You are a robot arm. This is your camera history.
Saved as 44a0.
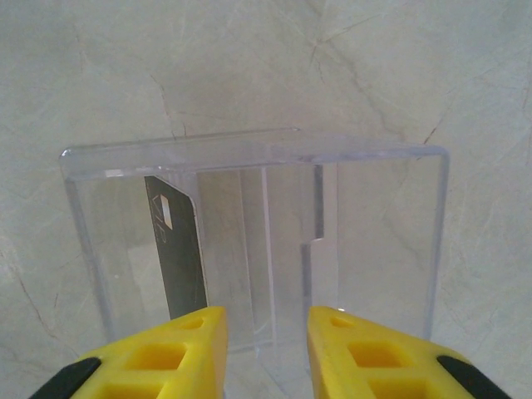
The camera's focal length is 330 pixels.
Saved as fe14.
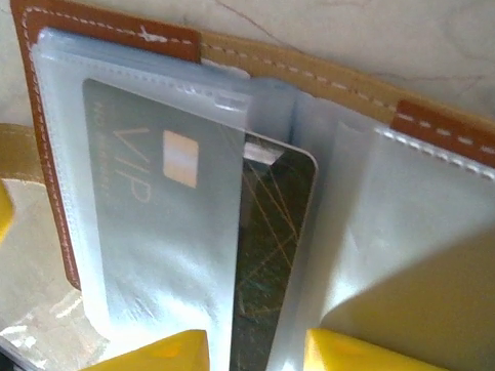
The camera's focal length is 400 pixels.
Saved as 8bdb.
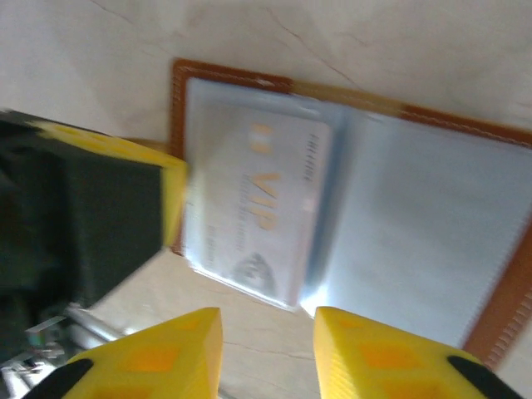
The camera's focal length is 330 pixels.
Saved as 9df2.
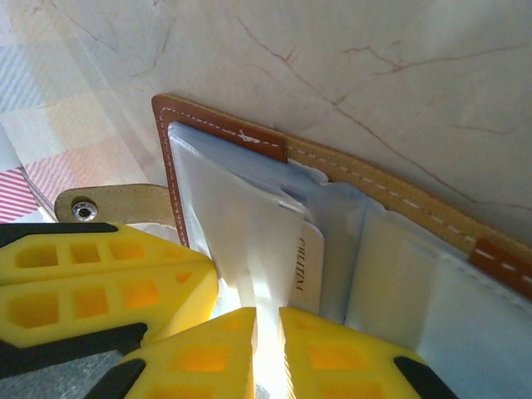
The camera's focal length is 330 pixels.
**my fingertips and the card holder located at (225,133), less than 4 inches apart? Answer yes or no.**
yes

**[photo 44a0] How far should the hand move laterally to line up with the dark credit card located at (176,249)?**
My estimate is 1.4 inches to the left.

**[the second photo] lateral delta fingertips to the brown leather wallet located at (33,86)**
2.4 inches to the left or so.

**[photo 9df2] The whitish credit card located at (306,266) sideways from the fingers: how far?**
0.4 inches to the right, roughly.

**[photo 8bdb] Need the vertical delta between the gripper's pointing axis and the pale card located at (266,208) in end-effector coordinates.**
Shift 0.3 inches up to line up.

